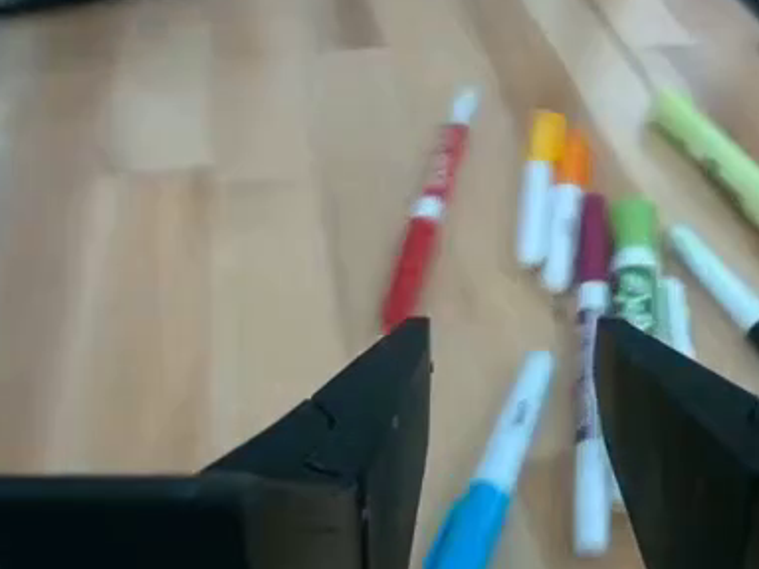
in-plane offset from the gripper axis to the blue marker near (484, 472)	left 0.3 cm, then down 6.8 cm
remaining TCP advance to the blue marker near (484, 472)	5.1 cm
